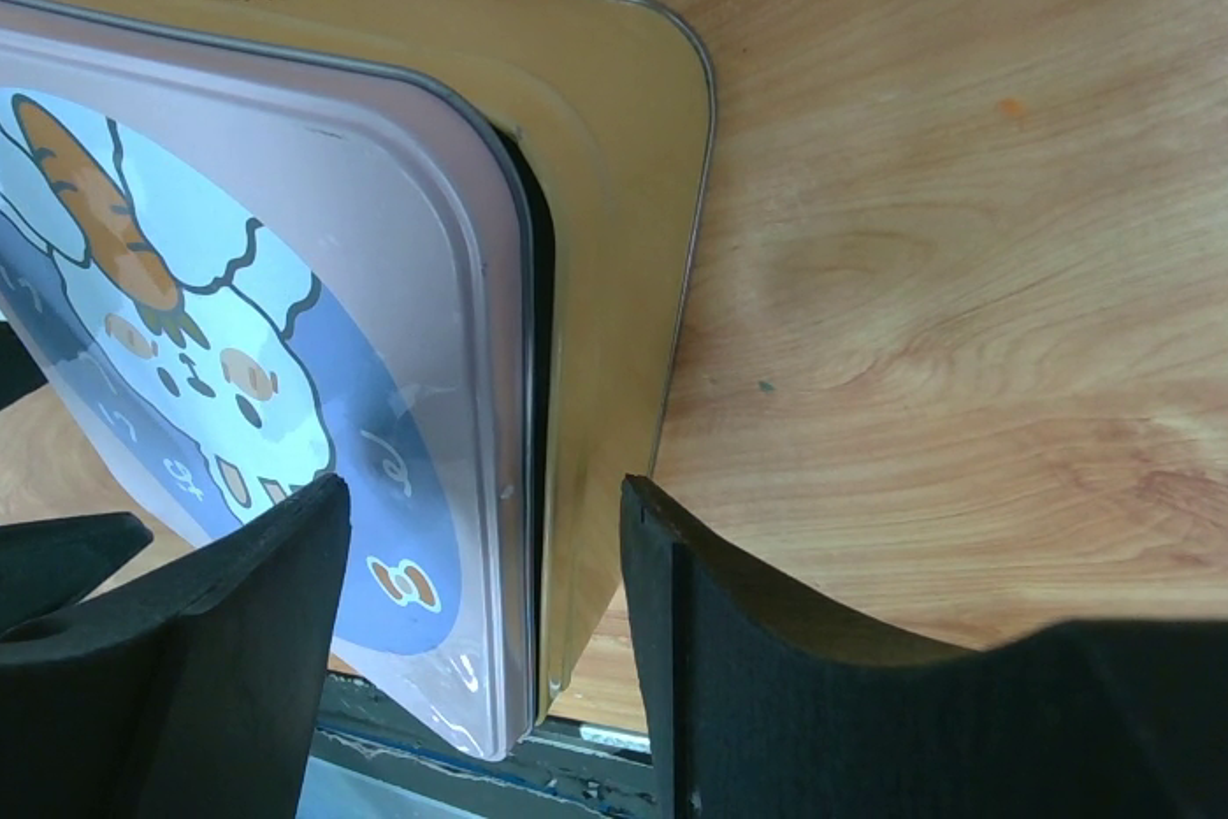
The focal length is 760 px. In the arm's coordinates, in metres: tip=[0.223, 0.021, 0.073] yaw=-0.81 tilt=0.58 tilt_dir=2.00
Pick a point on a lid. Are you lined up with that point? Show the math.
Lid: at (227, 211)
Going straight down, the gripper lands at: (483, 492)
Gap right in the picture ≈ -0.044 m
Gap up in the picture ≈ 0.052 m
Picture right, in the arm's axes = (cos(yaw), sin(yaw)) = (cos(-0.81), sin(-0.81)) = (0.689, -0.724)
Picture up, in the arm's axes = (-sin(yaw), cos(yaw)) = (0.724, 0.689)
Move = gap right × picture right + gap up × picture up = -0.044 × (0.689, -0.724) + 0.052 × (0.724, 0.689) = (0.007, 0.068) m
Goal = tip + move = (0.223, 0.021) + (0.007, 0.068) = (0.230, 0.089) m
Distance to move = √(0.007² + 0.068²) = 0.068 m
Lined up (within 0.02 m)? 0.068 ≥ 0.02, so no
